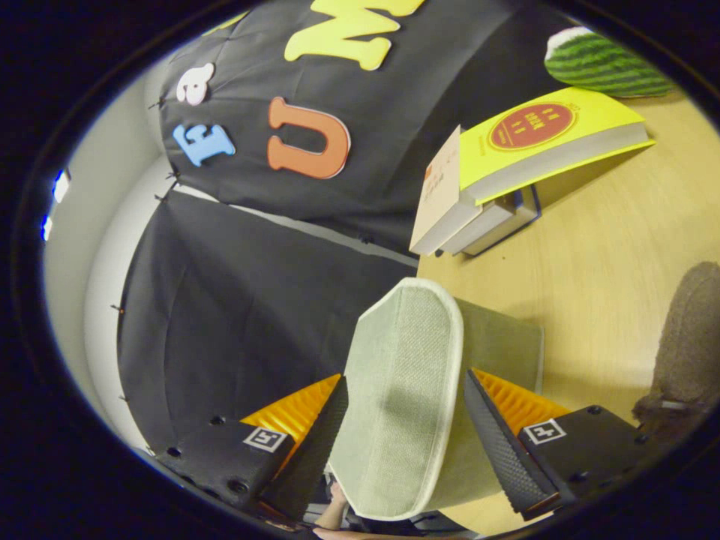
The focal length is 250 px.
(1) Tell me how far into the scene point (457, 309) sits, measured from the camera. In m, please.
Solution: 0.158 meters
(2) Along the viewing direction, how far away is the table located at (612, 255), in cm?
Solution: 14.4 centimeters
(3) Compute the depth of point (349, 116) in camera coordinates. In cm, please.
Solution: 54.4 centimeters
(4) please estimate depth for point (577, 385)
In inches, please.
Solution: 5.4 inches
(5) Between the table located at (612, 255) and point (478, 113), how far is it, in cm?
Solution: 46.7 centimeters
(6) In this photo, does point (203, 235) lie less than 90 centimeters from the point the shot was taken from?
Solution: no
